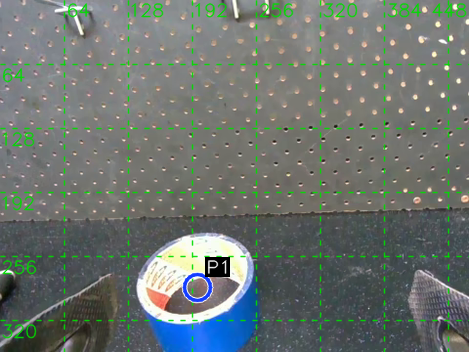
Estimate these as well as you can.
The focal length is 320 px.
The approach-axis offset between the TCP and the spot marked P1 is fourteen centimetres.
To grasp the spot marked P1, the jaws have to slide left.
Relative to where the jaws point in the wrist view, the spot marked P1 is fifteen centimetres down.
